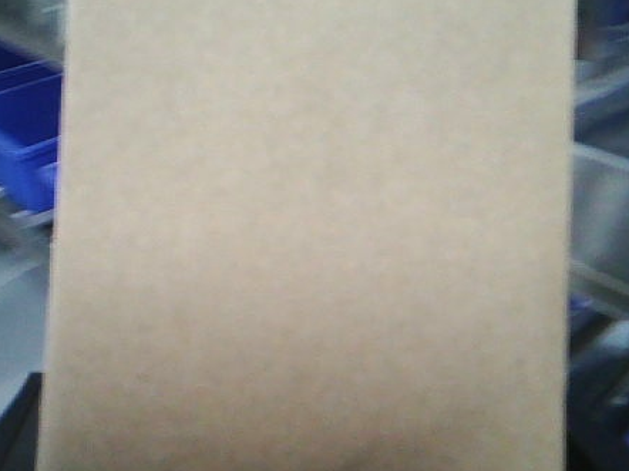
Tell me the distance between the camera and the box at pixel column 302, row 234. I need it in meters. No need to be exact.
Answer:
0.08 m.
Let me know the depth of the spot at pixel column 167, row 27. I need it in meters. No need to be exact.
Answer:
0.08 m.
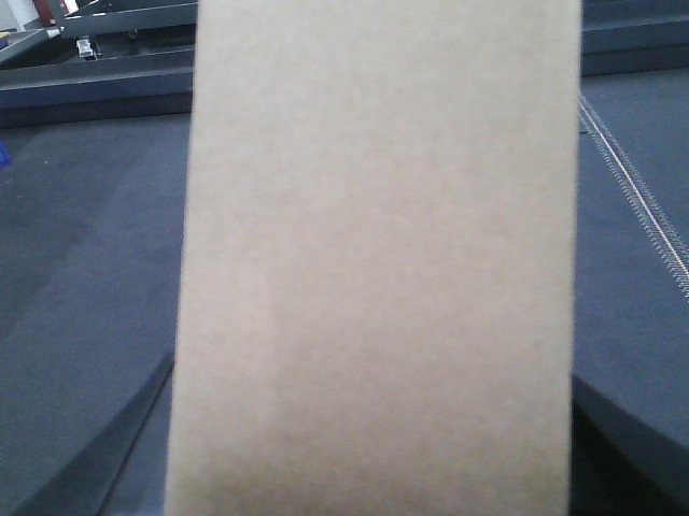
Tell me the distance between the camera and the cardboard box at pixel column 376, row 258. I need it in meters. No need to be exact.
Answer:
0.08 m.
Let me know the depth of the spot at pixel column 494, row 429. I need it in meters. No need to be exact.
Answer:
0.08 m.
